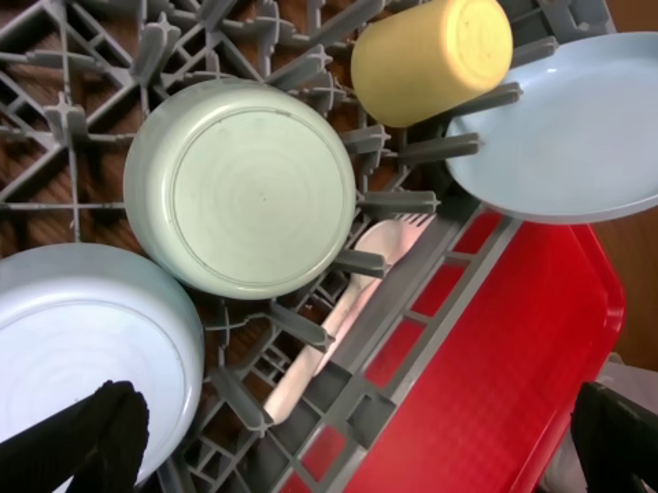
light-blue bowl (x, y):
<44, 356>
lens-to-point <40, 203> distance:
9.9 inches
